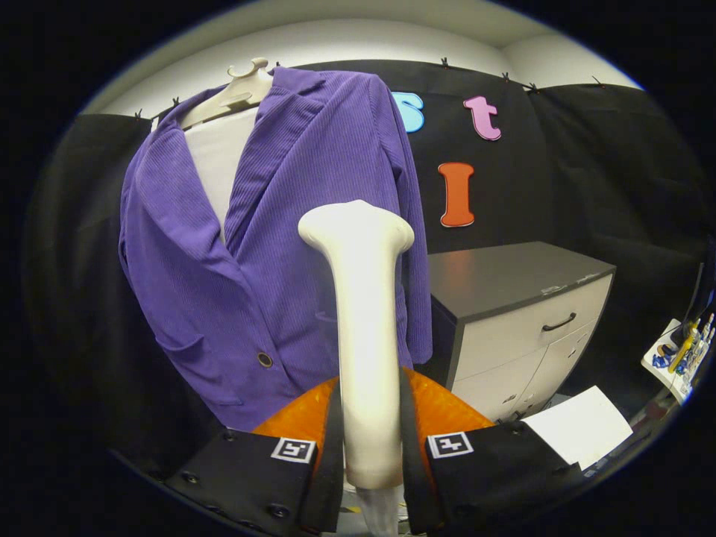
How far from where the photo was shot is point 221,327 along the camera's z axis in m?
0.26

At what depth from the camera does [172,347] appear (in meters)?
0.25

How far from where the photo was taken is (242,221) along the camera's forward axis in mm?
245

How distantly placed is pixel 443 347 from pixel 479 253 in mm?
336

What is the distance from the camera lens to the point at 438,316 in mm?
357

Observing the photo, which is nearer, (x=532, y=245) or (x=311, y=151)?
(x=311, y=151)

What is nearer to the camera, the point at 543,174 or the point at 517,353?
the point at 517,353

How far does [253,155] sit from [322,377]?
1.042 ft

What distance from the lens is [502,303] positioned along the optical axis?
12.58 inches

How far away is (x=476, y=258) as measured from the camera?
0.53 m

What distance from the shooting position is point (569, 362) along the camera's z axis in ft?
1.51

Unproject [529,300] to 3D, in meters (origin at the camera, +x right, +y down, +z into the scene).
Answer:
(0.275, 0.058, 0.322)

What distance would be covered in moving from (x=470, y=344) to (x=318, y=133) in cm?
39.2

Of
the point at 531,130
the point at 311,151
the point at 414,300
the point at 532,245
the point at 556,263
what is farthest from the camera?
the point at 531,130

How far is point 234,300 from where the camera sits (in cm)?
25.4

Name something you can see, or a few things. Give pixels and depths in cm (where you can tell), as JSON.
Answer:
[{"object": "pale hanger", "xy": [240, 89]}, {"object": "grey cabinet", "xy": [523, 313], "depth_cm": 33.2}, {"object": "white sheet", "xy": [579, 424]}, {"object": "purple jacket", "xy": [247, 246], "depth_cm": 24.9}, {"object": "cream garment steamer", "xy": [367, 328], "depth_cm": 12.1}]

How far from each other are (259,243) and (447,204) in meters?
0.91

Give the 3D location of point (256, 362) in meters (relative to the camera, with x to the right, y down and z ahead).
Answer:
(-0.130, 0.134, 0.267)
